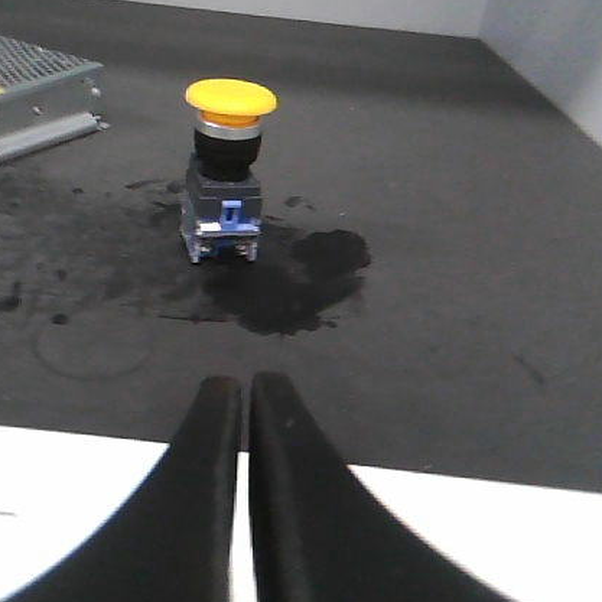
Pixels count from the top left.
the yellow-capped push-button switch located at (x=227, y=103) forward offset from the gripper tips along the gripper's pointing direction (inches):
7.7
